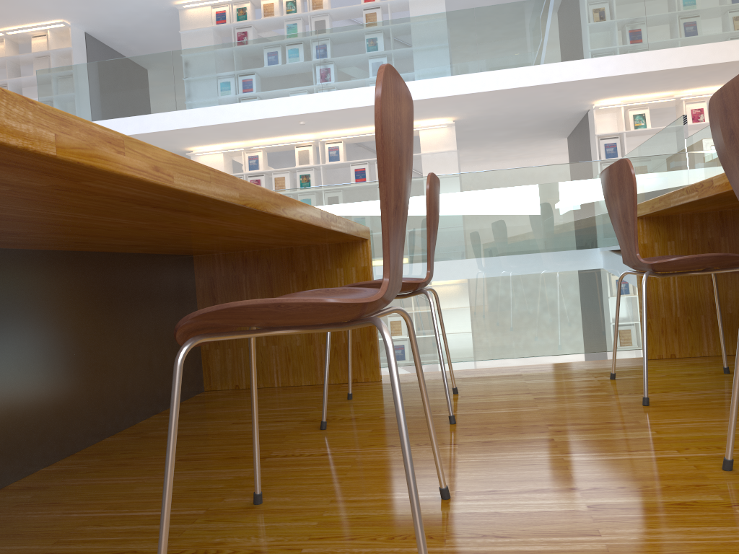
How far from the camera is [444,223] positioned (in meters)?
2.60

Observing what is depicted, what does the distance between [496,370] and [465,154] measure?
8890mm

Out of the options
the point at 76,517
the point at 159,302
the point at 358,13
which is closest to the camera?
the point at 76,517

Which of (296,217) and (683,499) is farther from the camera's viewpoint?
(296,217)

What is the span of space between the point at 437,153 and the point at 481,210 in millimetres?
5982

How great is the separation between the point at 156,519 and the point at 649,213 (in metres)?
1.92

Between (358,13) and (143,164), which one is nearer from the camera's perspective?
(143,164)

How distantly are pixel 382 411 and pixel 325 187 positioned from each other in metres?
1.05

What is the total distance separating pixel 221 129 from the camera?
787cm

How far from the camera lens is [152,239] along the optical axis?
1.63 metres

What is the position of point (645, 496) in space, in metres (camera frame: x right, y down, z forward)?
(0.48, 0.38, 1.11)

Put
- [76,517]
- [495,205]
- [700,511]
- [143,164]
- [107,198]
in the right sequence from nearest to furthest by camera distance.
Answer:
[143,164] < [107,198] < [700,511] < [76,517] < [495,205]

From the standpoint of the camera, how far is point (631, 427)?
5.11 ft

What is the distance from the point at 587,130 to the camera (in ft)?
28.4

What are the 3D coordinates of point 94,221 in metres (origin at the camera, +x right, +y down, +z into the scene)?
(-0.49, -0.10, 1.13)

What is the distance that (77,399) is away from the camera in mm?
1777

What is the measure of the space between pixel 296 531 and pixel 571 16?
7.23 metres

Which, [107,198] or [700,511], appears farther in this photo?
[700,511]

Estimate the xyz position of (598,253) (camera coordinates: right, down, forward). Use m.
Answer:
(0.92, -0.09, 2.56)

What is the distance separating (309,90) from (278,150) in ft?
5.34

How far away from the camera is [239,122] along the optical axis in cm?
762

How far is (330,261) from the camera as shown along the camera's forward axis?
2516 millimetres

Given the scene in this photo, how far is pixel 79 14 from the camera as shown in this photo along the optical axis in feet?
29.3
